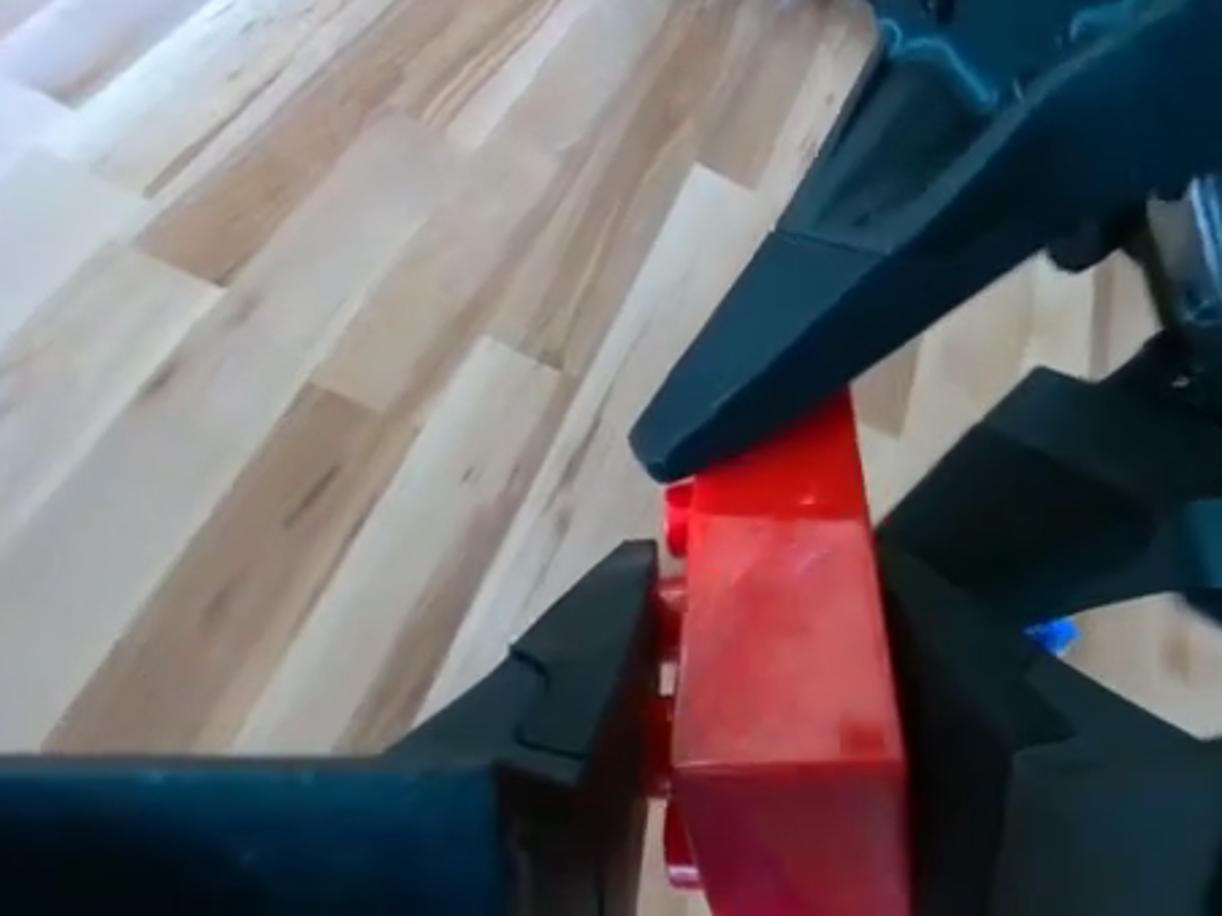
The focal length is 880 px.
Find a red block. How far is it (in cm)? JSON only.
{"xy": [789, 765], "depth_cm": 7.4}
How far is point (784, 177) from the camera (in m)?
0.437
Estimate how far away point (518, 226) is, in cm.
37.3
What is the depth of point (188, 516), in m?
0.280
